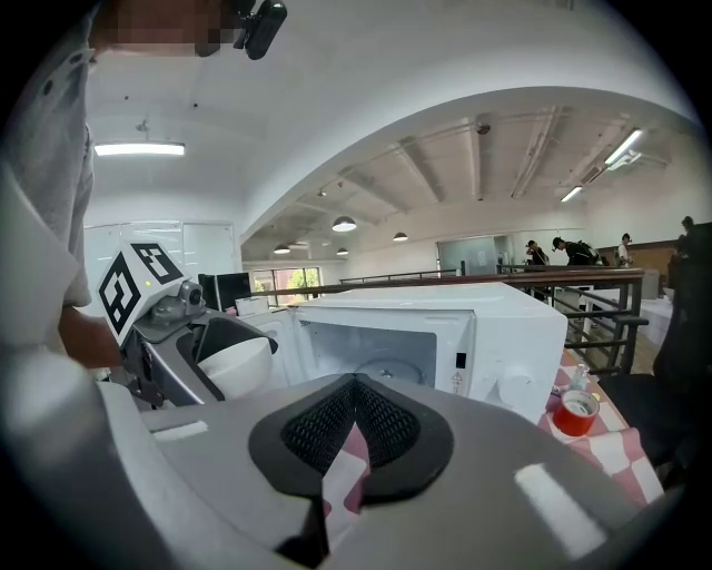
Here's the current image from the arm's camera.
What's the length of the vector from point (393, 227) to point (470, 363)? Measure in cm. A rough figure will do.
They're about 558 centimetres apart.
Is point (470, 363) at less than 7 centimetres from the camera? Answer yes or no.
No
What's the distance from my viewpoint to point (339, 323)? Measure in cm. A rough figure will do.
About 28 centimetres from the camera.
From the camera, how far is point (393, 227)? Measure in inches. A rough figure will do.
Close to 207 inches.
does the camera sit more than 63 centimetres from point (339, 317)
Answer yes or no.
No
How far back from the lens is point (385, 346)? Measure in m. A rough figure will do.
Looks like 0.52 metres.
